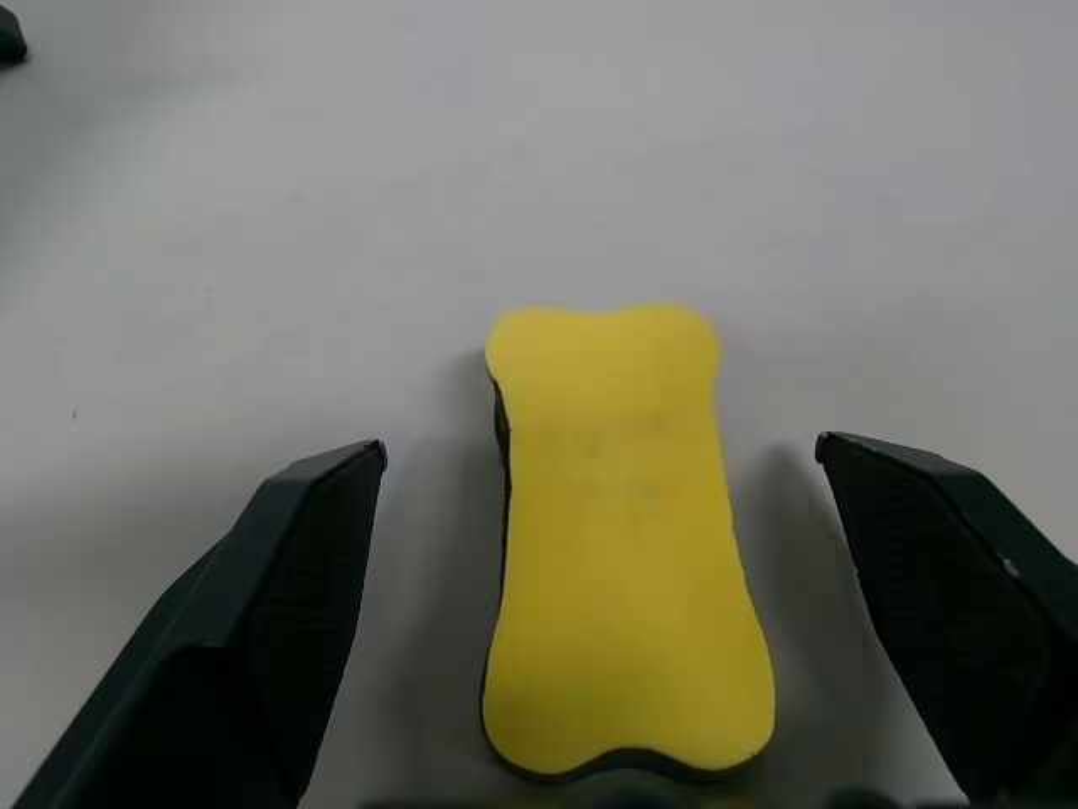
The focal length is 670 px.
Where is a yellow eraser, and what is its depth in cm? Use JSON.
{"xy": [630, 661], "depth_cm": 8.1}
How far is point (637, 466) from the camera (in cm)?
9.6
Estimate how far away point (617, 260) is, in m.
0.142
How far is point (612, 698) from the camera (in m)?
0.079
